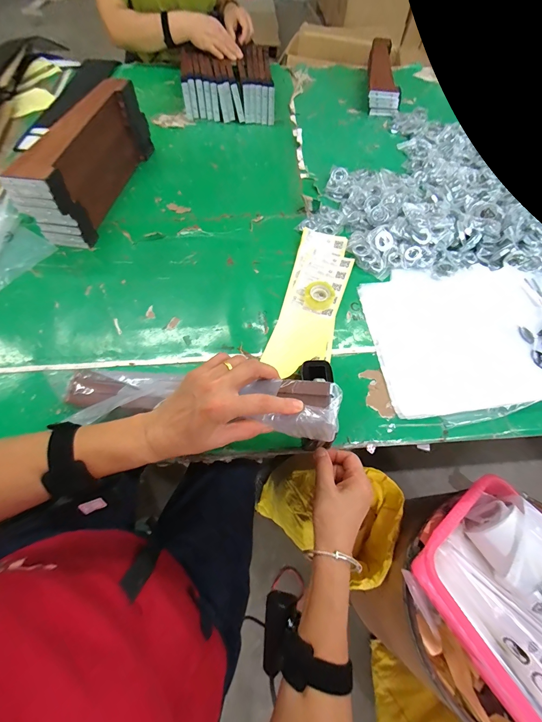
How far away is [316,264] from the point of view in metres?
0.584

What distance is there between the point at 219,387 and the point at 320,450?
0.186 m

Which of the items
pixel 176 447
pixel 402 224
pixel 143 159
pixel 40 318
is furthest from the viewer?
pixel 143 159

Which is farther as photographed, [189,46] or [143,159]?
[189,46]

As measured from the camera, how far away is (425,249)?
1.875 feet

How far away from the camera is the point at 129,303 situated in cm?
53.3

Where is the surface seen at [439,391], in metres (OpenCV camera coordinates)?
(0.266, 0.048, 0.485)

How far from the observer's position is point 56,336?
501mm

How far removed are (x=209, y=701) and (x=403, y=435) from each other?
37.0cm

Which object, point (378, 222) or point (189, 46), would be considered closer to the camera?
point (378, 222)

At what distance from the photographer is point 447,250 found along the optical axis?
0.589 metres

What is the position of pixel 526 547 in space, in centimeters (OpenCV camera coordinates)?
(39.1, 28.5, 47.2)

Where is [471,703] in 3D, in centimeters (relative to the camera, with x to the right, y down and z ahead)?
(29.7, 50.8, 45.6)

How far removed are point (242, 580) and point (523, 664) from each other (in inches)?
16.00

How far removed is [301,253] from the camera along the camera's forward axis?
1.934ft

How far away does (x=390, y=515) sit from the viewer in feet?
2.035

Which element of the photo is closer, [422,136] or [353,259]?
[353,259]

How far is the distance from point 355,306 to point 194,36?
0.882 meters

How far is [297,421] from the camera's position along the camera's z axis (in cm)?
32.7

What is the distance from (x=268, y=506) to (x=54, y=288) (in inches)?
31.09

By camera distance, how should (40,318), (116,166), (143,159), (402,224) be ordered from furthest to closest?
(143,159) > (116,166) > (402,224) > (40,318)

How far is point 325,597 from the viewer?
1.018ft

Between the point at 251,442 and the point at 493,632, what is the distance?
452 mm
